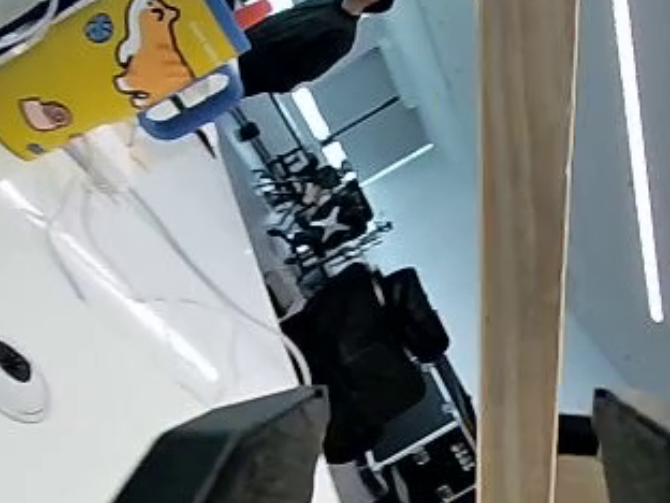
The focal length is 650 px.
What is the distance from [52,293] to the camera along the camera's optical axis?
0.51 meters

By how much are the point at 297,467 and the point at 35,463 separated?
1.082ft

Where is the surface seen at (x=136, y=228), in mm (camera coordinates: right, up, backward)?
(-210, 19, -772)

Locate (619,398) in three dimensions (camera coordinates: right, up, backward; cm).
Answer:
(3.8, -1.9, -8.0)

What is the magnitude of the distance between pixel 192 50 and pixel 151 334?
0.790 ft

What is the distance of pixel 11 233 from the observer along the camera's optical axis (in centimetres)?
51.3

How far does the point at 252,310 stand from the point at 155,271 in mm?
303

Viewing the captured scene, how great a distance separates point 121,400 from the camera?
0.50 metres

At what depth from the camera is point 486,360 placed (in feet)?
0.41

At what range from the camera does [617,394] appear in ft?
0.27

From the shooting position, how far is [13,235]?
51.4 cm

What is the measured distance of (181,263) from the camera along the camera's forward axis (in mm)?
836

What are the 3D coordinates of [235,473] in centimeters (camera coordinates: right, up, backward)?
(-1.1, -2.4, -6.9)

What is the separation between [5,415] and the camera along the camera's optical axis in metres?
0.37

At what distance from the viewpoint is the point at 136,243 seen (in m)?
0.74
